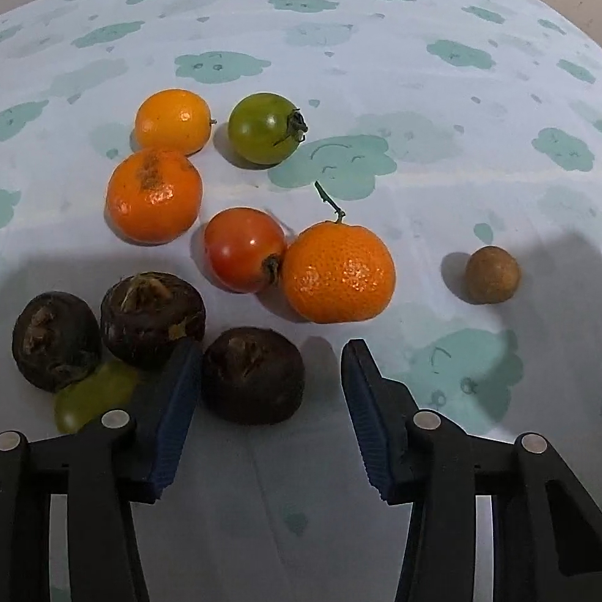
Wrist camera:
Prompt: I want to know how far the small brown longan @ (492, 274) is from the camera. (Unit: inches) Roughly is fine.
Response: 5 inches.

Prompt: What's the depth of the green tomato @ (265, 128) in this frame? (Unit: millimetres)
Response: 164 millimetres.

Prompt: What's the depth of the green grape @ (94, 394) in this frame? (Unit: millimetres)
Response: 100 millimetres.

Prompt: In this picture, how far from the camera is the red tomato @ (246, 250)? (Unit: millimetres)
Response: 131 millimetres.

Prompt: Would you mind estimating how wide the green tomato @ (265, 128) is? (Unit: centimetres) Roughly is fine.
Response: 4 centimetres.

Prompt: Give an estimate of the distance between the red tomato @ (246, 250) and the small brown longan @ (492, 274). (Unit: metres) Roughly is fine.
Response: 0.10 metres.

